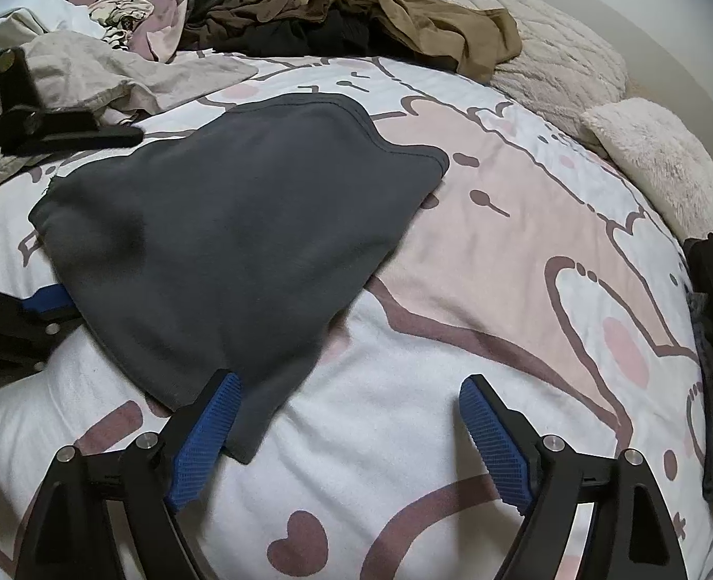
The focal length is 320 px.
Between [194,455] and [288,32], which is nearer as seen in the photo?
[194,455]

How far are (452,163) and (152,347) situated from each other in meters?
0.244

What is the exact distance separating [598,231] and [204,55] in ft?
1.873

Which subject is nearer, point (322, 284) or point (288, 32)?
point (322, 284)

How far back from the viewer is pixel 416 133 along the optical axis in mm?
260

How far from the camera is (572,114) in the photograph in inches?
16.84

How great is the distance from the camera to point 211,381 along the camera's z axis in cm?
9.2

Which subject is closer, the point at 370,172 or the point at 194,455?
the point at 194,455

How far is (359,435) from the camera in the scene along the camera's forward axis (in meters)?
0.104

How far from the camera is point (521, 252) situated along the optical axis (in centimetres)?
19.0

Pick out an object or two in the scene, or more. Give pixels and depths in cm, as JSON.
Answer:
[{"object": "cartoon-print bedspread", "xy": [503, 273], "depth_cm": 17.2}, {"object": "dark grey garment", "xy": [245, 246], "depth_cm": 13.3}]

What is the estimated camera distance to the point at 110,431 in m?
0.082

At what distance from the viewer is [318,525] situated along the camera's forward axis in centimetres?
8.3

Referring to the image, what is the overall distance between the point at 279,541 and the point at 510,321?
144 millimetres

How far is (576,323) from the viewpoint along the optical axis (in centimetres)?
16.4

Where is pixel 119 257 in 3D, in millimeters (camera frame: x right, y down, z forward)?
(-108, -15, 115)

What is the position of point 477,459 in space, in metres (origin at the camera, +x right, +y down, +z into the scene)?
(0.047, 0.065, 0.104)

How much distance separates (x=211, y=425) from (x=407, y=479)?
68mm
